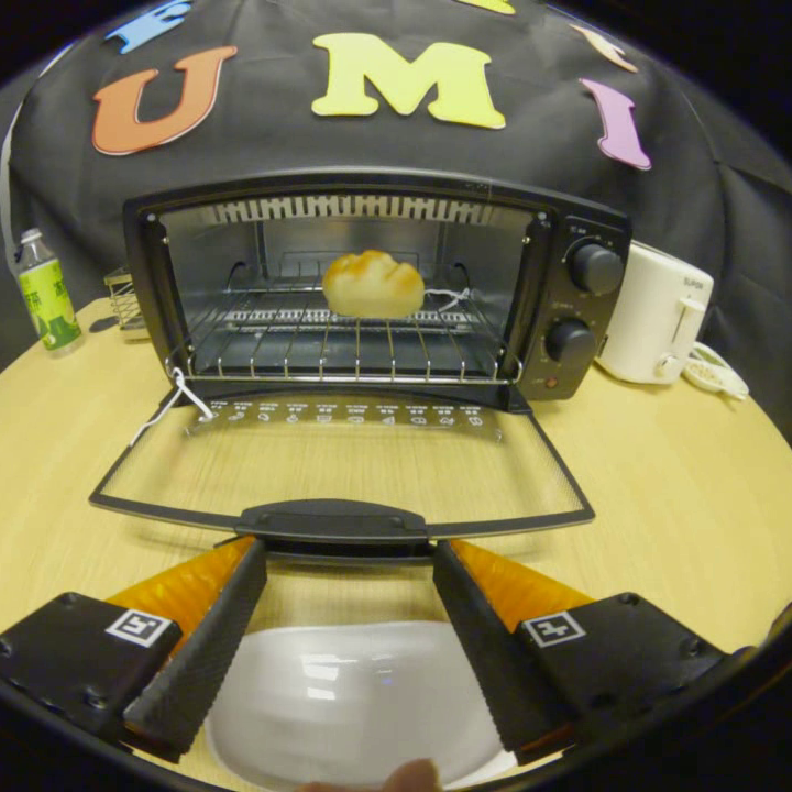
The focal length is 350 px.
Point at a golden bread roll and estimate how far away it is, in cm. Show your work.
Position in the image: (374, 284)
Endpoints: (322, 284), (424, 284)
Size in pixels = 424 - 322 = 102 px
Actual size ≈ 6.9 cm
Distance = focal length * actual size / size in pixels = 350 * 6.9 / 102 = 23.7 cm
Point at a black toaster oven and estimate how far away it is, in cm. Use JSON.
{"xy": [578, 286], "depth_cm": 18.3}
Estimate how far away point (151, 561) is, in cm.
15.9
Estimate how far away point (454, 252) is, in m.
0.336
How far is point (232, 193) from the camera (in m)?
0.160
